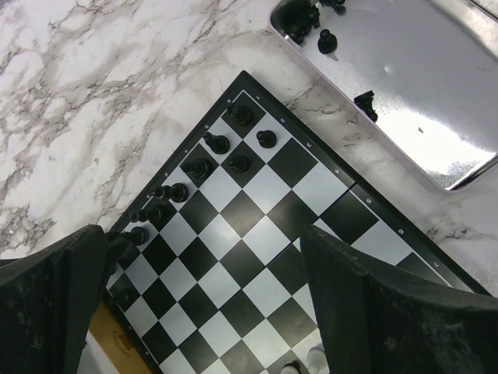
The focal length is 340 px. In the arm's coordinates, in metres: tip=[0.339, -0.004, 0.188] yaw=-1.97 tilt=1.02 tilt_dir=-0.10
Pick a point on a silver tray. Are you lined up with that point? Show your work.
Silver tray: pixel (448, 68)
Going straight down, the gripper lands at: (289, 223)
Offset right in the picture ≈ 0.122 m
Offset up in the picture ≈ 0.115 m
Picture right, in the arm's axes = (cos(yaw), sin(yaw)) = (cos(-1.97), sin(-1.97)) = (-0.389, -0.921)
Picture up, in the arm's axes = (-sin(yaw), cos(yaw)) = (0.921, -0.389)
Move = offset right · picture right + offset up · picture up = 0.122 · (-0.389, -0.921) + 0.115 · (0.921, -0.389) = (0.058, -0.157) m
Target = tip + move = (0.339, -0.004) + (0.058, -0.157) = (0.397, -0.161) m
Distance to move = √(0.058² + (-0.157)²) = 0.167 m
Lined up (within 0.02 m)? 0.167 ≥ 0.02, so no
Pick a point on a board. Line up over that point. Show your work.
Board: pixel (208, 295)
Going straight down, the gripper lands at: (289, 223)
Offset right in the picture ≈ -0.080 m
Offset up in the picture ≈ -0.068 m
Picture right, in the arm's axes = (cos(yaw), sin(yaw)) = (cos(-1.97), sin(-1.97)) = (-0.389, -0.921)
Picture up, in the arm's axes = (-sin(yaw), cos(yaw)) = (0.921, -0.389)
Move = offset right · picture right + offset up · picture up = -0.080 · (-0.389, -0.921) + (-0.068) · (0.921, -0.389) = (-0.032, 0.100) m
Target = tip + move = (0.339, -0.004) + (-0.032, 0.100) = (0.307, 0.096) m
Distance to move = √((-0.032)² + 0.100²) = 0.105 m
Lined up before moving (within 0.02 m)? 0.105 ≥ 0.02, so no
